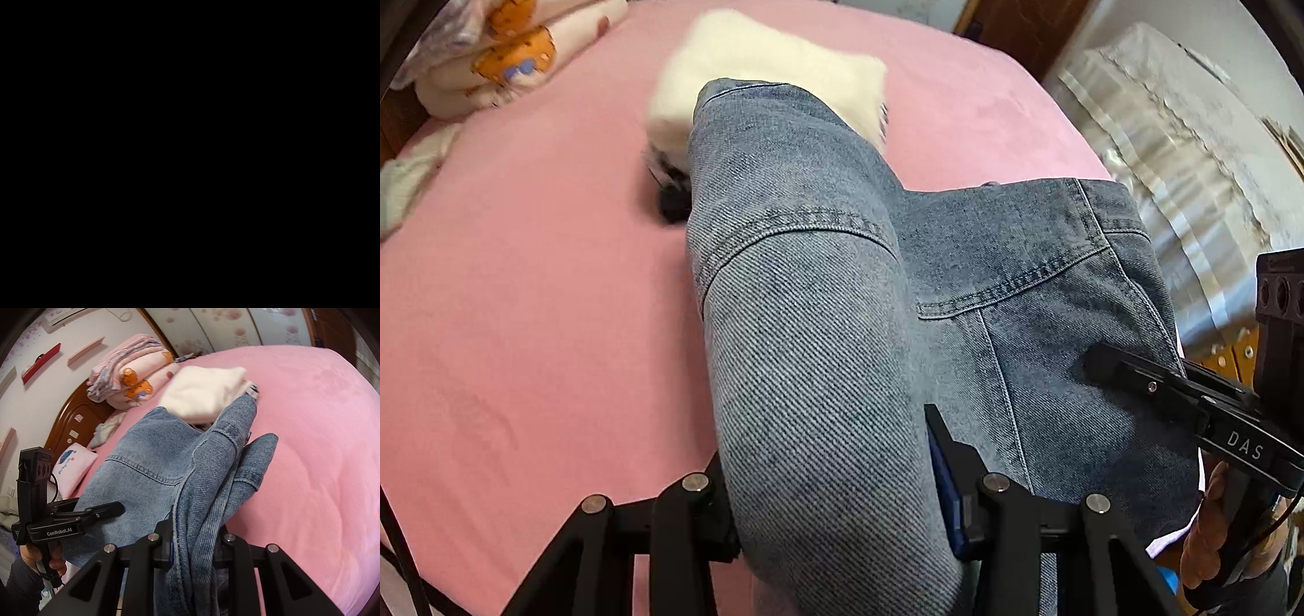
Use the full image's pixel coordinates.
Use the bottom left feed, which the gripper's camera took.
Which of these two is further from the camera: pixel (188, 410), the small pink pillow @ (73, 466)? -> the small pink pillow @ (73, 466)
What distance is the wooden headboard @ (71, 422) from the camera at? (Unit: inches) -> 35.5 in, roughly.
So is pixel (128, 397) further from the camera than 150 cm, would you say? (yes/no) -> No.
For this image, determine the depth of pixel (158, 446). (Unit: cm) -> Roughly 21.0 cm from the viewpoint.
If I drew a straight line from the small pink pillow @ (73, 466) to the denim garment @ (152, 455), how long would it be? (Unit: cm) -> 89.9 cm or so.
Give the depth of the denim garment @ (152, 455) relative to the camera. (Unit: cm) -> That's 20.4 cm.
